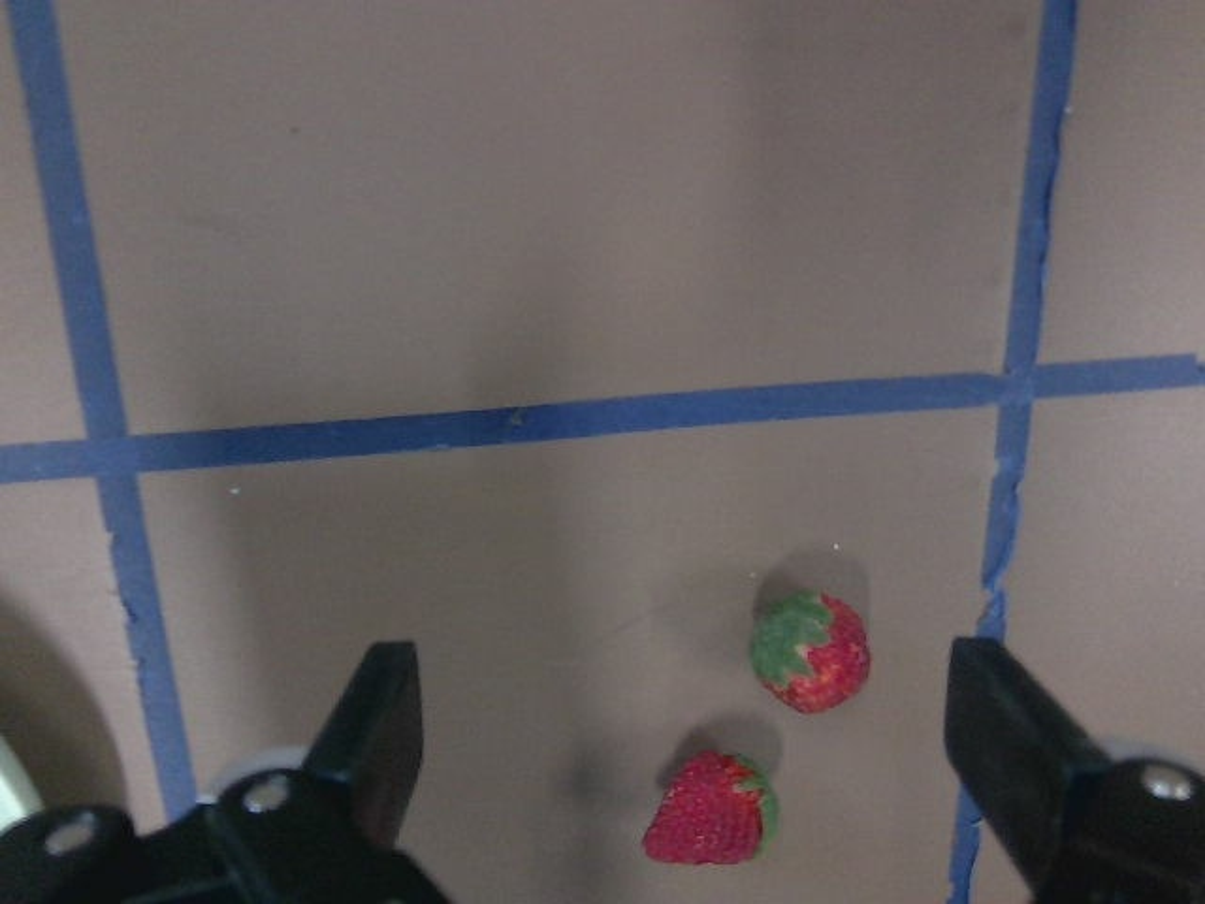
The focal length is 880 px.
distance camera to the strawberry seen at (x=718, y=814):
24cm
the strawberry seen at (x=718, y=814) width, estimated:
3cm
